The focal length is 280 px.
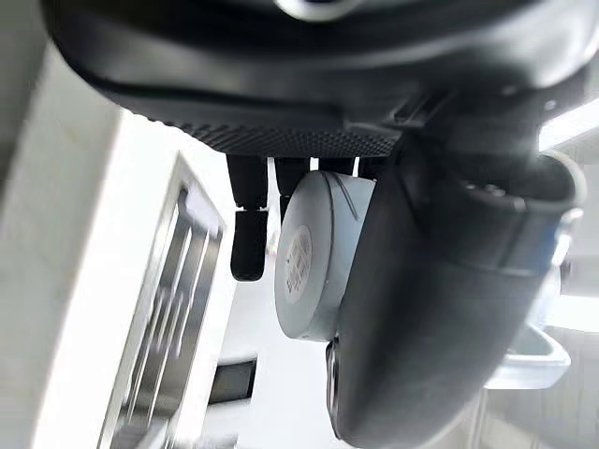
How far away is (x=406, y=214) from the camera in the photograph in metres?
0.052

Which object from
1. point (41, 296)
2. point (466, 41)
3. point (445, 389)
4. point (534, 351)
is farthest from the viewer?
point (41, 296)

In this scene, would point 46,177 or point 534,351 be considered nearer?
point 534,351

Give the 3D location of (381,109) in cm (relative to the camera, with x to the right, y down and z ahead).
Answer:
(1.2, -2.3, 5.1)

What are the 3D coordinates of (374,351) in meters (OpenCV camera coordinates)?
(0.014, 0.026, 0.064)

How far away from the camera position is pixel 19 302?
0.175 metres

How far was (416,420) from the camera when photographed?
0.221 ft

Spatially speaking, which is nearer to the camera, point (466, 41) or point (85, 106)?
point (466, 41)

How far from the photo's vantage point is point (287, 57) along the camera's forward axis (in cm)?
4.2

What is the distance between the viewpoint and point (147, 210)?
264 mm

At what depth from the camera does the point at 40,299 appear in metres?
0.178

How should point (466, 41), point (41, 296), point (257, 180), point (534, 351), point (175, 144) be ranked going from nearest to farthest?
1. point (466, 41)
2. point (534, 351)
3. point (257, 180)
4. point (41, 296)
5. point (175, 144)

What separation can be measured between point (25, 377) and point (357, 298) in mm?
229

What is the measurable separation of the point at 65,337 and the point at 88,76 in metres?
0.203

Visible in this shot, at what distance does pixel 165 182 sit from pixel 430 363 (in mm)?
304

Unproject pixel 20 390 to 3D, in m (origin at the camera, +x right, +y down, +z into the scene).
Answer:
(-0.184, 0.096, 0.170)

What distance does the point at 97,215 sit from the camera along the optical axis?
0.193 meters

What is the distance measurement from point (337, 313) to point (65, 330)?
0.192m

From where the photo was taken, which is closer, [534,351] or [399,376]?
[399,376]

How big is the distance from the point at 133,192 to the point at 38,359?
131mm

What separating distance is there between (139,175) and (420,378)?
0.258m

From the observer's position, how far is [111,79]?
48 millimetres

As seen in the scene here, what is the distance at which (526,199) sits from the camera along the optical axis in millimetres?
44
